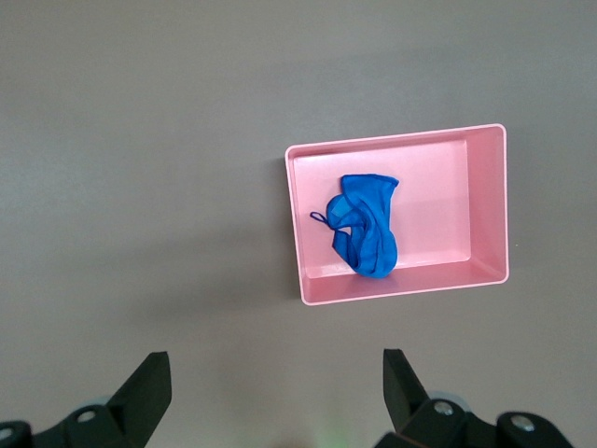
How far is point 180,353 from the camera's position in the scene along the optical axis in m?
0.670

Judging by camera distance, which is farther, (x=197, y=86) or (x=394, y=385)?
(x=197, y=86)

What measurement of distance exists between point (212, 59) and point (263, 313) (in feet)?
1.458

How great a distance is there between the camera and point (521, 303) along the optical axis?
0.664 m

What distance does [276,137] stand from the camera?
1.998ft

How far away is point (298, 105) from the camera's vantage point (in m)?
0.601

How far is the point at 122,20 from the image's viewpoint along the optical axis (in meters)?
0.574

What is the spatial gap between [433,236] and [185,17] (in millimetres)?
554

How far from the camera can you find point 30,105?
0.594 metres

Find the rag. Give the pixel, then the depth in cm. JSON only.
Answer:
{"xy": [368, 225], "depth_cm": 60.0}

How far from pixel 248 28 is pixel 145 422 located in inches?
23.52

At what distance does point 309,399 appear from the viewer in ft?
2.264

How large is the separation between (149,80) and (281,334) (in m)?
0.495

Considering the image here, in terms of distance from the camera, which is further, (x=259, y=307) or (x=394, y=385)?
(x=259, y=307)

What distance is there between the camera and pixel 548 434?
92mm

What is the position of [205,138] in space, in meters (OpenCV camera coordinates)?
(-0.160, -0.146, 0.607)

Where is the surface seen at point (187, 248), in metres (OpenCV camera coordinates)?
(-0.201, 0.041, 0.638)

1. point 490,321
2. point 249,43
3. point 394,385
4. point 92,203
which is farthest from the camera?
point 490,321
